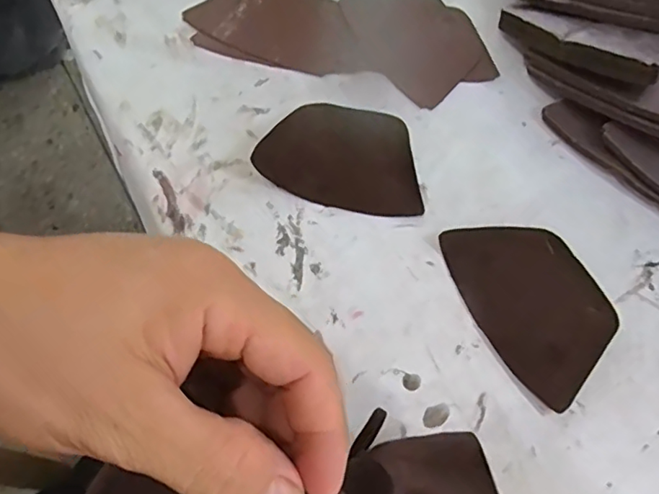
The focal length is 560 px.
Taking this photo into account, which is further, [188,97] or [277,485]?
[188,97]

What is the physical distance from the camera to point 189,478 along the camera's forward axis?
0.467 ft

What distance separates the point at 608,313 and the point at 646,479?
0.279ft

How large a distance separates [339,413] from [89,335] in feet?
0.235

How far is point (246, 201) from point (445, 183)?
12.6cm

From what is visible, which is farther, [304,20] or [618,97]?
[304,20]

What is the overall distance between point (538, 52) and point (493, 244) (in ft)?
0.491

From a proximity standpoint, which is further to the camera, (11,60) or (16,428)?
(11,60)

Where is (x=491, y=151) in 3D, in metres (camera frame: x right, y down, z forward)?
(0.106, -0.063, 0.364)

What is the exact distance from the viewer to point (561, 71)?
1.214ft

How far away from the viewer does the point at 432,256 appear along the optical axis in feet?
1.078

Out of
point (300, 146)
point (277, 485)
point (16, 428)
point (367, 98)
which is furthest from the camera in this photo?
point (367, 98)

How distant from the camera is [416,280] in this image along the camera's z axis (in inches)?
12.74

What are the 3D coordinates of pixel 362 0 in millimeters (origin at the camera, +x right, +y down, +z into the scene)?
(25, -191, 430)

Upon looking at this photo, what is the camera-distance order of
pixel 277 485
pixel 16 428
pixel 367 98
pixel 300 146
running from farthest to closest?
pixel 367 98
pixel 300 146
pixel 277 485
pixel 16 428

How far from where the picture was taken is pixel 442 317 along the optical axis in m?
0.313

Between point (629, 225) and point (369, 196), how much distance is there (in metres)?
0.160

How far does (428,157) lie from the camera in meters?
0.360

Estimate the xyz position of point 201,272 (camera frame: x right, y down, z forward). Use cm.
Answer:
(-3.4, 0.7, 14.9)

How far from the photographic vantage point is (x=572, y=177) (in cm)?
35.6

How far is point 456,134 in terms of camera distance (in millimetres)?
371

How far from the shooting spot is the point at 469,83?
39.1 cm

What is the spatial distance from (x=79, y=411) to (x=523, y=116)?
13.27 inches
